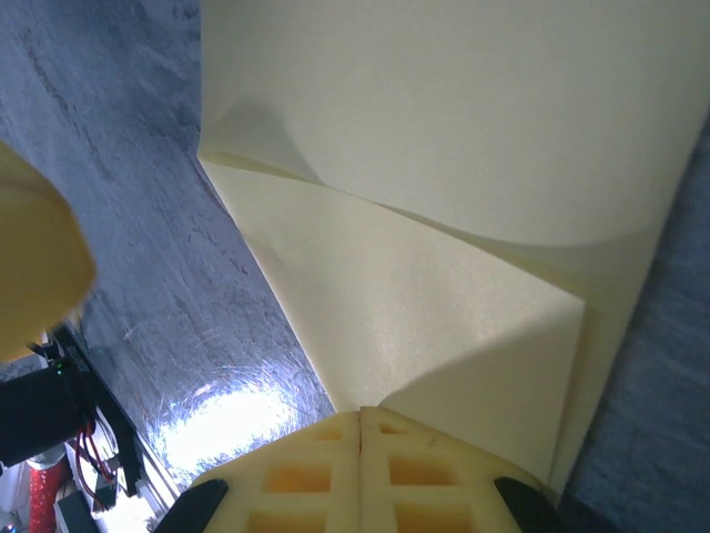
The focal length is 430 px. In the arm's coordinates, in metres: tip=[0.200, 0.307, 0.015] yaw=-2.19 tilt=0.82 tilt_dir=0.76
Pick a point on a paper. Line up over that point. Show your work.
Paper: at (444, 133)
Where the gripper would land: (368, 426)
Error right in the picture: about 0.019 m
Error up in the picture: about 0.061 m
Picture right, in the arm's axes = (cos(yaw), sin(yaw)) = (cos(-2.19), sin(-2.19)) = (-0.580, -0.814)
Picture up, in the arm's axes = (-sin(yaw), cos(yaw)) = (0.814, -0.580)
Move = error right * picture right + error up * picture up = 0.019 * (-0.580, -0.814) + 0.061 * (0.814, -0.580) = (0.039, -0.051) m
Target = tip + move = (0.200, 0.307) + (0.039, -0.051) = (0.239, 0.256) m
Distance to move = sqrt(0.039^2 + (-0.051)^2) = 0.064 m
Lined up to begin with (within 0.02 m)? 0.064 >= 0.02, so no
